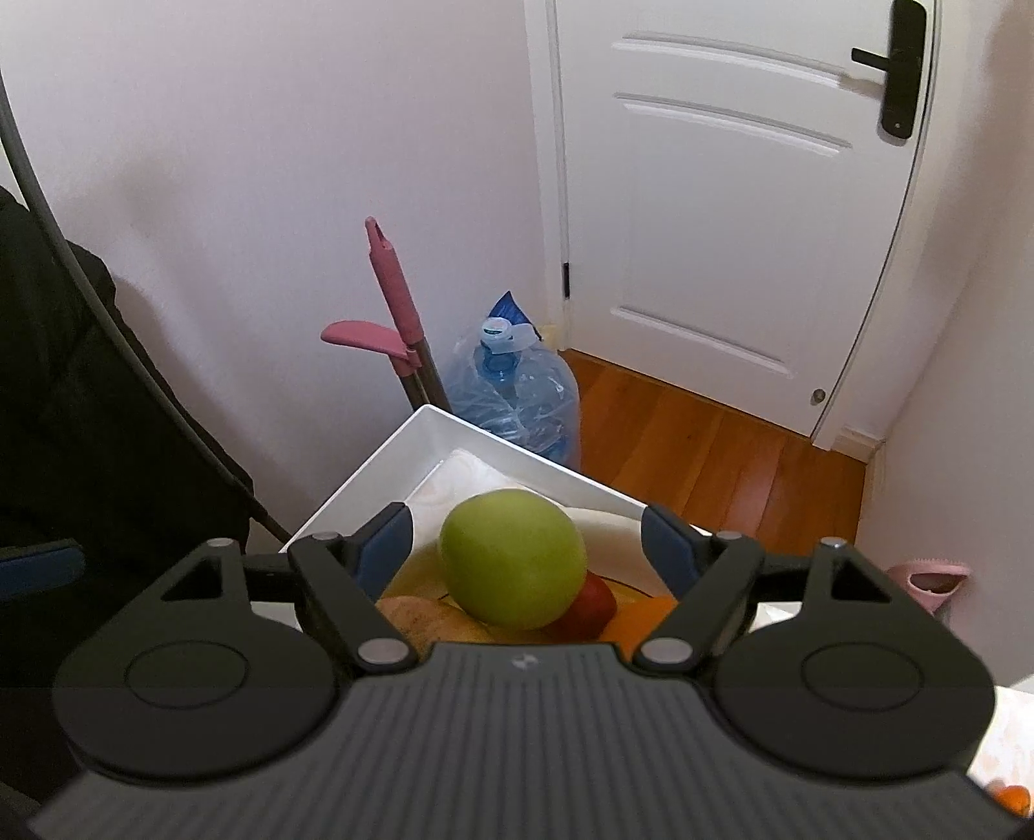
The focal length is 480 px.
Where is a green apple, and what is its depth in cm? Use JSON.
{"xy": [511, 552], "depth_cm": 15.2}
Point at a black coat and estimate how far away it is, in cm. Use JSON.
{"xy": [113, 433], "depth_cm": 33.2}
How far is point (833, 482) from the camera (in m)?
1.039
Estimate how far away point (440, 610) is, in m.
0.148
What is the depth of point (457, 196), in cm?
87.3
